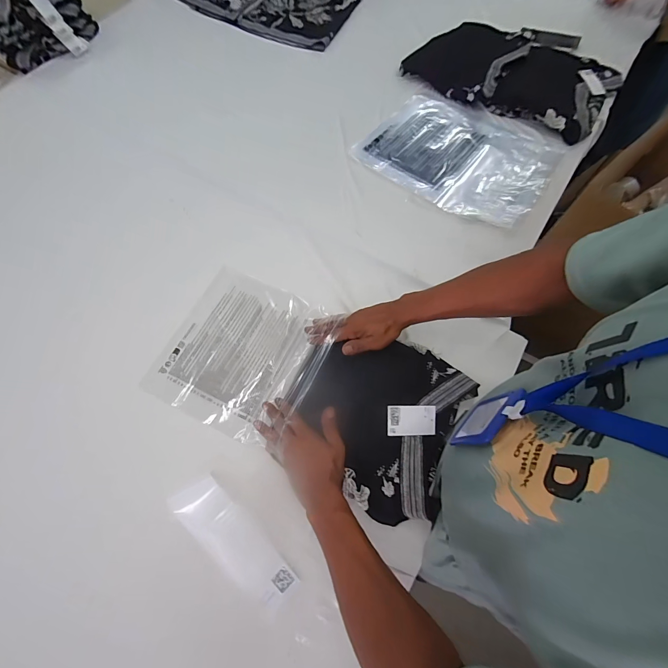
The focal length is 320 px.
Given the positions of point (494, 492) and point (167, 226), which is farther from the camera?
point (167, 226)

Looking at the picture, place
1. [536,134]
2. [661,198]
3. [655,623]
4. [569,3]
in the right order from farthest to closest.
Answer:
1. [569,3]
2. [536,134]
3. [661,198]
4. [655,623]

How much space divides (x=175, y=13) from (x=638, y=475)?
163.7 centimetres

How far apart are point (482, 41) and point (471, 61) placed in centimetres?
8.1

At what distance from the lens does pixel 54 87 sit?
35.94 inches

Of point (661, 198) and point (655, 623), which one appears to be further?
point (661, 198)

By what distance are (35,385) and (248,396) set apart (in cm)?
60.0

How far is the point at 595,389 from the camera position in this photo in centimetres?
21.7

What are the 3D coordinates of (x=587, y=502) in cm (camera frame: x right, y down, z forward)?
(13.7, 9.1, 17.5)

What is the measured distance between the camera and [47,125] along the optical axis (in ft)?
2.91

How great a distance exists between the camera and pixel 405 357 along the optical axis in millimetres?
547

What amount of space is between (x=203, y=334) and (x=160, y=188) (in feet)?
1.41

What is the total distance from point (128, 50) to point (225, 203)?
72.7 centimetres

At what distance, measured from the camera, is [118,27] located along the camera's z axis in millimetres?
1049

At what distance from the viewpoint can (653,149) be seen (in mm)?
739

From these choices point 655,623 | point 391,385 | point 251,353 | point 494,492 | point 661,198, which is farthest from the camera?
point 661,198

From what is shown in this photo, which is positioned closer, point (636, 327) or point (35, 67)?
point (636, 327)

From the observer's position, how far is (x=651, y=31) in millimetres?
957

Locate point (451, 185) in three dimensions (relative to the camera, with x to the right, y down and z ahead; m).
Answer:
(0.265, -0.334, 0.728)

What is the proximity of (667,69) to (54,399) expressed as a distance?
1.98 metres

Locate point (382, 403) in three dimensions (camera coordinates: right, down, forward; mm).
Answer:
(76, 109, 503)

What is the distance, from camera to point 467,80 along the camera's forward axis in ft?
2.87

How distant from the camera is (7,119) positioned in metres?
0.87
